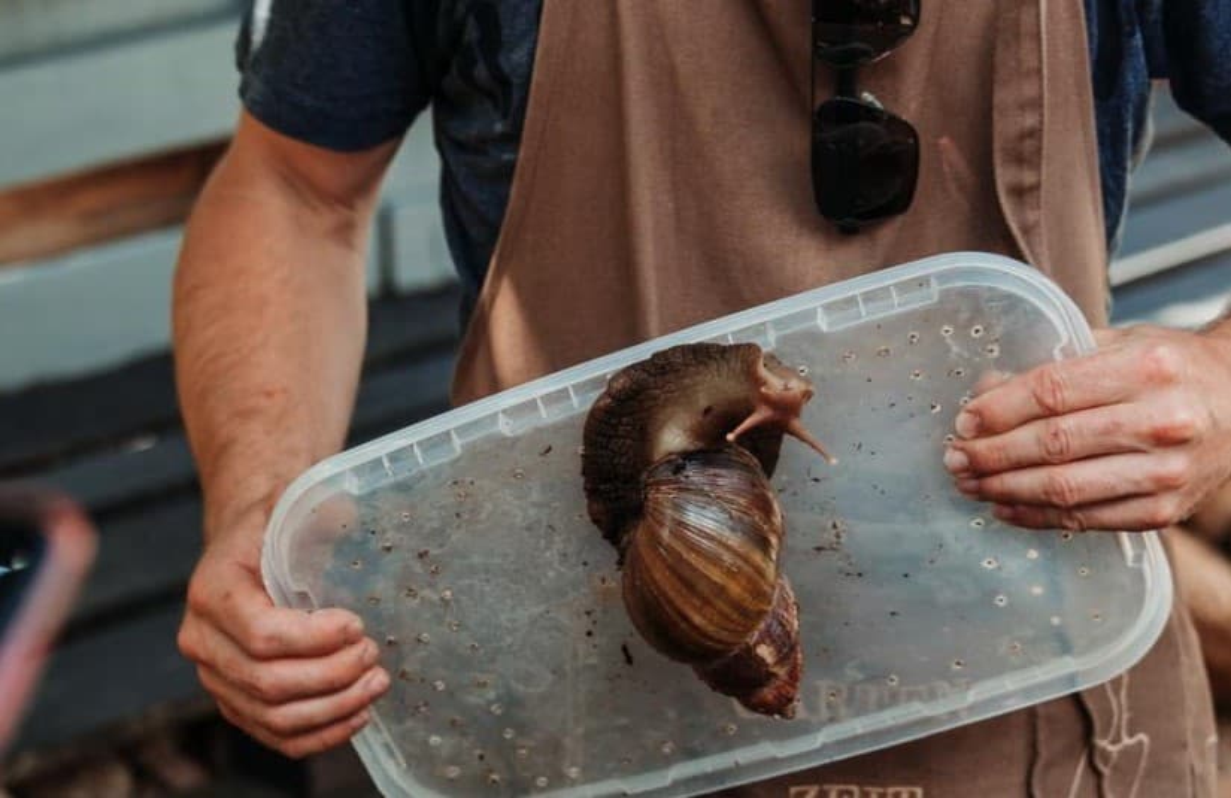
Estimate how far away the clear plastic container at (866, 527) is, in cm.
128.1
